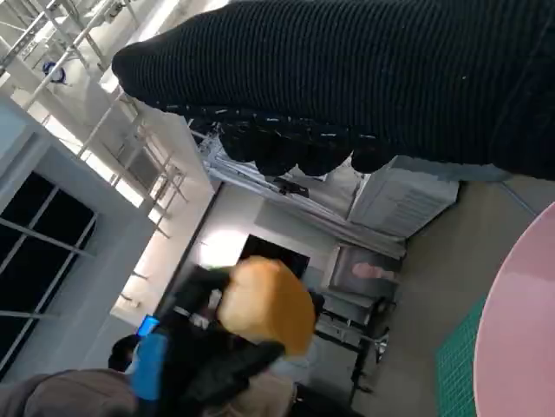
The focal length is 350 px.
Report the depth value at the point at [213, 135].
roughly 14.7 ft
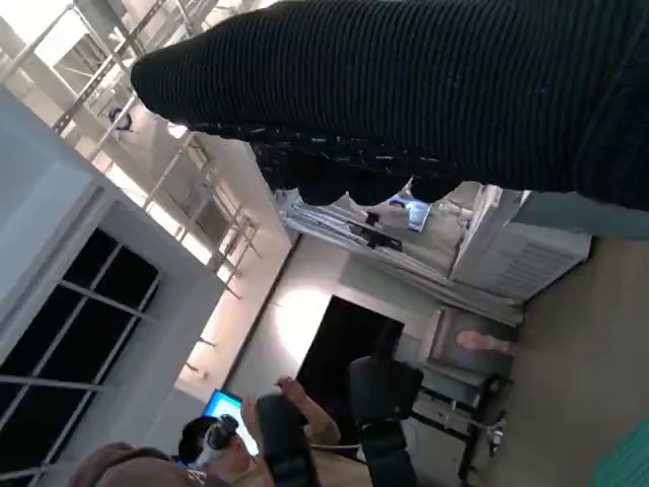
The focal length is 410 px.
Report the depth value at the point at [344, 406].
roughly 12.1 ft
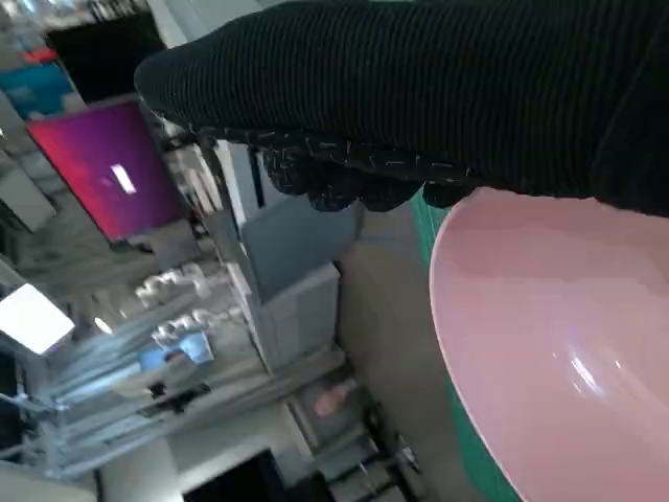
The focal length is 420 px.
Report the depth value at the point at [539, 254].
roughly 0.6 ft
